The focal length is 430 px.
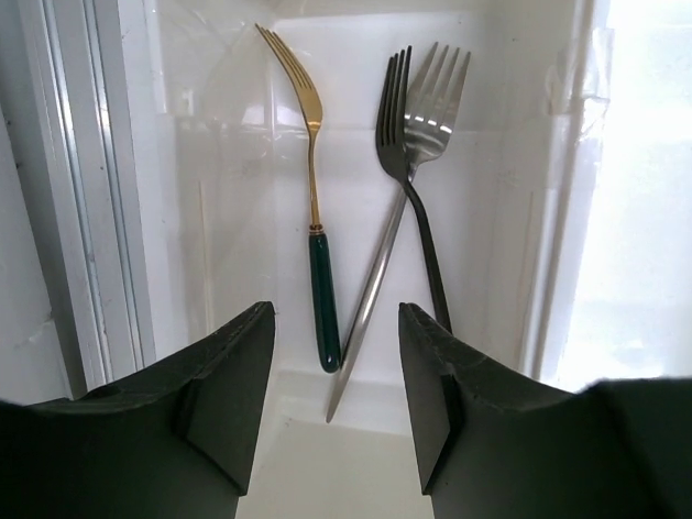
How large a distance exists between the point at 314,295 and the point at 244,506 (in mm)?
116

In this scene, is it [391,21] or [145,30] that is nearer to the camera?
[145,30]

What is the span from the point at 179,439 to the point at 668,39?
241 millimetres

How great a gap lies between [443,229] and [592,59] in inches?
4.65

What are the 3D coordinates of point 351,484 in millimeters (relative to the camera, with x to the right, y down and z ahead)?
(3, 126, 237)

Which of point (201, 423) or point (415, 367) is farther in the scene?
point (415, 367)

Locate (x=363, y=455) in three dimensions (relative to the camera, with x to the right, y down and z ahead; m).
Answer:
(0.011, 0.118, 0.257)

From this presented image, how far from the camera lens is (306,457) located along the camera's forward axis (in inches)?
10.05

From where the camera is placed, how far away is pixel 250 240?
8.70 inches

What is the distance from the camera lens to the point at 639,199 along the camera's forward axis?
20.4 centimetres

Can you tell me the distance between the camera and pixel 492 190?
0.717 ft

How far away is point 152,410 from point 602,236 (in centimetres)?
21.9

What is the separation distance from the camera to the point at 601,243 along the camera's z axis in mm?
213

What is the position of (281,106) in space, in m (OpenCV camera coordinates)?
(-0.035, -0.082, 0.232)

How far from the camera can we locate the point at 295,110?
231 millimetres

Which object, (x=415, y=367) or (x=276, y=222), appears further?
(x=276, y=222)

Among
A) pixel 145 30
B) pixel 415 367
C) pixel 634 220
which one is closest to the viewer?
pixel 415 367

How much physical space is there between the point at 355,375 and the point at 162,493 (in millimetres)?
201

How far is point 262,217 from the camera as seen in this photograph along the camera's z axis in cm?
23.1

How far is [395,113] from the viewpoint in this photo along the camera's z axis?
0.710ft

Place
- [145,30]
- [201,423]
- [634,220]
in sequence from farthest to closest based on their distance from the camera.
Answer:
[634,220], [145,30], [201,423]

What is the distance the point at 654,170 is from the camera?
200mm

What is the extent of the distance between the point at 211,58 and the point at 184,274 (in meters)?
0.089
